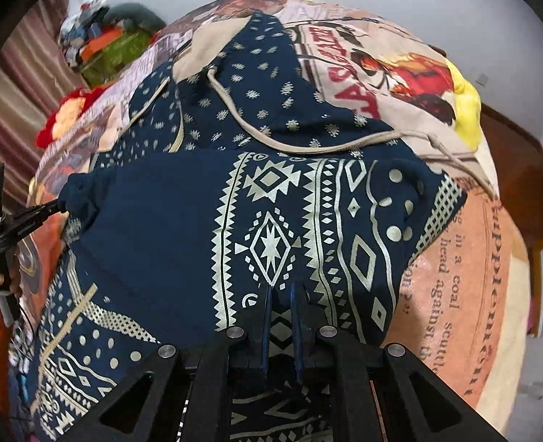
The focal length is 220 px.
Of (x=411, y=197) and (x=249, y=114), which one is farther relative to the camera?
(x=249, y=114)

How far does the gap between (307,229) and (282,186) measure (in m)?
0.03

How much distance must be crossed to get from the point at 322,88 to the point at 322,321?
0.19 m

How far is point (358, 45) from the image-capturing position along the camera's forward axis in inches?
9.12

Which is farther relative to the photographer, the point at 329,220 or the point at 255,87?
the point at 255,87

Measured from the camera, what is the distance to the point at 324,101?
159 millimetres

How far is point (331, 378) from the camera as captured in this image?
5.8 centimetres

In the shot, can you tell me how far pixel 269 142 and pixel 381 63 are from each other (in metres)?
0.22

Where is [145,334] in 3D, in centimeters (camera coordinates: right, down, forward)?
(-9.0, 7.8, 12.4)

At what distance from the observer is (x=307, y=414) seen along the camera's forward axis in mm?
78

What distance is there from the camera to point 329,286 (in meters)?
0.11

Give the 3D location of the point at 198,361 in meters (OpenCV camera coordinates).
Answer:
(-0.025, 0.047, 0.062)

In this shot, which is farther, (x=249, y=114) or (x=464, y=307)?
(x=249, y=114)

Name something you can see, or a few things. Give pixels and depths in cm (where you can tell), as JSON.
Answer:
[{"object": "yellow pillow", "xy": [467, 105]}, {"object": "beige drawstring", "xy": [314, 149], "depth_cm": 15.2}]

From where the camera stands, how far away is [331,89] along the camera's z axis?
6.83 inches

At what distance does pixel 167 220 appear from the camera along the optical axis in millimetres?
147

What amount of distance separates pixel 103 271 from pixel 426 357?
0.25m

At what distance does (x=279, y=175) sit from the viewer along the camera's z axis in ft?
0.44
